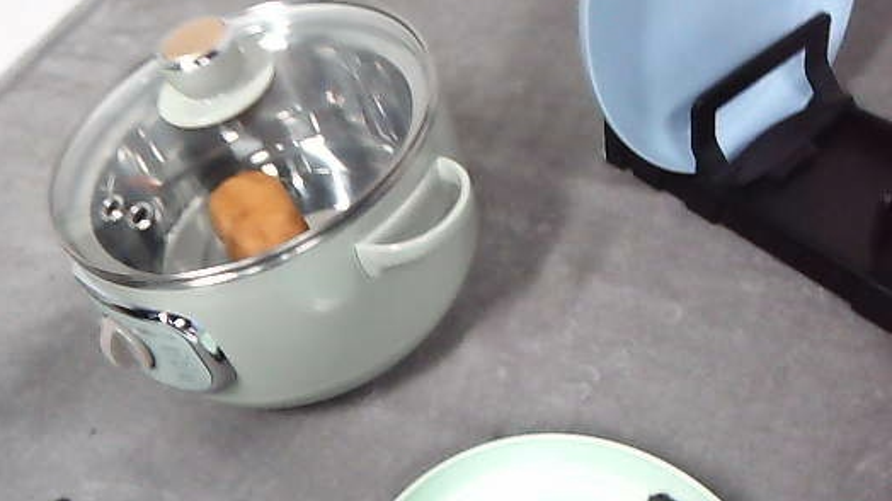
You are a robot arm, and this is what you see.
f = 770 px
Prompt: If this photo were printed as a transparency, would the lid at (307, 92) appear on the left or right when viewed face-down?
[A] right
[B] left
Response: [A]

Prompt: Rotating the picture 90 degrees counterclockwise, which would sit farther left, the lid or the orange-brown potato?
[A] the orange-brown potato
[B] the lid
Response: [B]

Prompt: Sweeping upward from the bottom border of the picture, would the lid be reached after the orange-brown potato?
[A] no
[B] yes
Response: [B]

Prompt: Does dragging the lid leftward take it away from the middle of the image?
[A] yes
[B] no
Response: [A]

